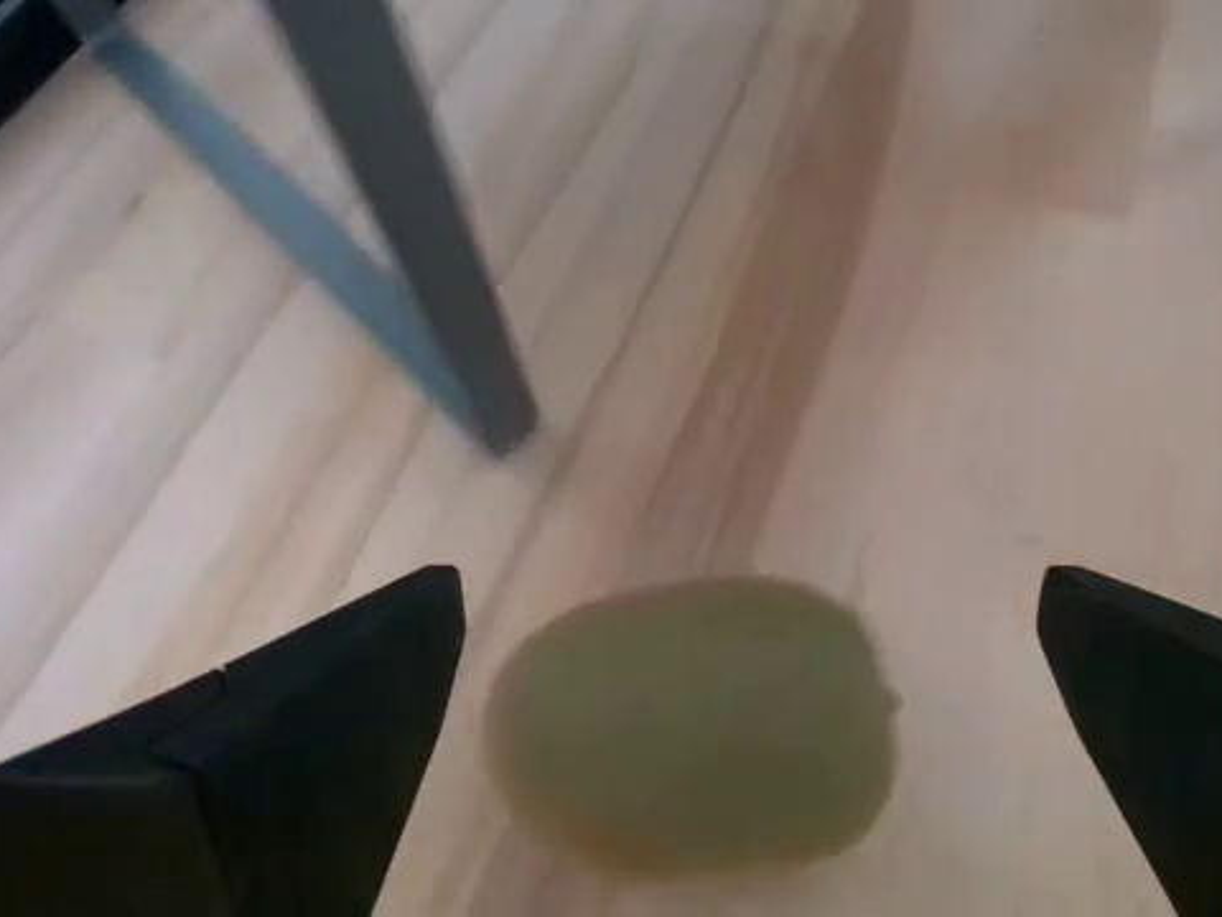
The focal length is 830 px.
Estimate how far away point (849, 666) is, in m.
0.17
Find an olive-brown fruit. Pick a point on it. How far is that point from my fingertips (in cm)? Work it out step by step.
Where the fingertips would meet: pixel (760, 611), depth ≈ 11.0 cm
Olive-brown fruit: pixel (691, 709), depth ≈ 17.3 cm
Forward = object depth - fingertip depth = 17.3 - 11.0 = 6.3 cm
Right of the fingertips ≈ -0.9 cm
Down from the fingertips ≈ 3.2 cm
Straight-line distance = √(forward² + right² + down²) = √(6.3² + (-0.9)² + 3.2²) = 7.1 cm
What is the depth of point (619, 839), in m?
0.16
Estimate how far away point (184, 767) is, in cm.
5.8
